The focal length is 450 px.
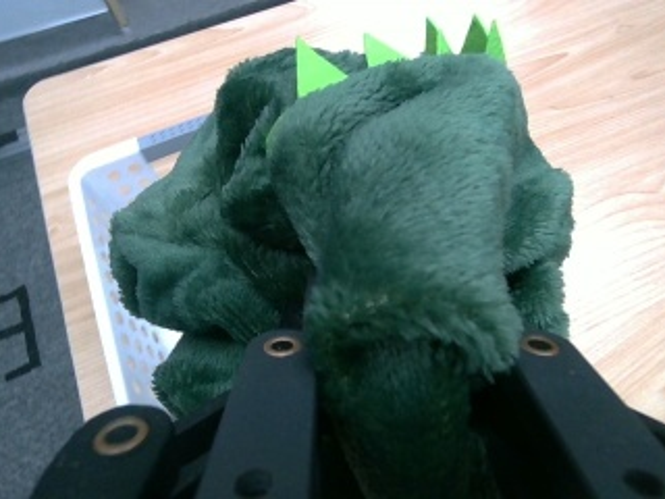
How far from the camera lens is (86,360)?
30.8cm

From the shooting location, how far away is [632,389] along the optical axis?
0.942 ft

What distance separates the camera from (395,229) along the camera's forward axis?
66mm

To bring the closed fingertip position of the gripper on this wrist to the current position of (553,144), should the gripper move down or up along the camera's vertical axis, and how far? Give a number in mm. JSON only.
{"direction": "up", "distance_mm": 95}

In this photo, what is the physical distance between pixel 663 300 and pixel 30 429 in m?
1.029

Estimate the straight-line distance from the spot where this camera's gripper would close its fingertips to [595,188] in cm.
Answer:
31.9

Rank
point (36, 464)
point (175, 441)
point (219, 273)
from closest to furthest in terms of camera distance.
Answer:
point (175, 441) → point (219, 273) → point (36, 464)

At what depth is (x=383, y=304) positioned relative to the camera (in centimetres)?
6.4

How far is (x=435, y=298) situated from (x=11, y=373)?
1102mm

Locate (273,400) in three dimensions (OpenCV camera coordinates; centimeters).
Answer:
(-0.8, 2.1, 6.3)

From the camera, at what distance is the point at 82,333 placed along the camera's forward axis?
31.7 centimetres

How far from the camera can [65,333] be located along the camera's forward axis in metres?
0.939

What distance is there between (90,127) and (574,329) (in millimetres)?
424

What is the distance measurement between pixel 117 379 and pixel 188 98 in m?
0.274

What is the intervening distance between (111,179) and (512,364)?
0.978ft

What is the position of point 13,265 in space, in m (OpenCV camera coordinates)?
(-0.718, 0.035, 1.012)

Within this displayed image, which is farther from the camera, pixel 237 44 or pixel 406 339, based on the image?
pixel 237 44

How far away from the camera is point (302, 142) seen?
0.072m

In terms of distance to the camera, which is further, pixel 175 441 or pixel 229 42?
pixel 229 42

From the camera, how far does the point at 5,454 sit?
844 mm

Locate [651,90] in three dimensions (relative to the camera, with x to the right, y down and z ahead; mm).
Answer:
(289, -144, 400)

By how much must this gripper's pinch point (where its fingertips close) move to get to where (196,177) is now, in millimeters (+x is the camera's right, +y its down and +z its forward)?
(-49, -26, 11)

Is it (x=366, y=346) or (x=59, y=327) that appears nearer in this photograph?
(x=366, y=346)

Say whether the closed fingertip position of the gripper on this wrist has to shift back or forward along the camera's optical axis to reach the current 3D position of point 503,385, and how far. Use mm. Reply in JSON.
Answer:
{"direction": "back", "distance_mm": 43}

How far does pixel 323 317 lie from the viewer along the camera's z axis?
2.70 inches

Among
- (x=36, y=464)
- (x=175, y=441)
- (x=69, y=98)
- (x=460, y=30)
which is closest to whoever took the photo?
(x=175, y=441)

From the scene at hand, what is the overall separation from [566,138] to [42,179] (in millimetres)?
442
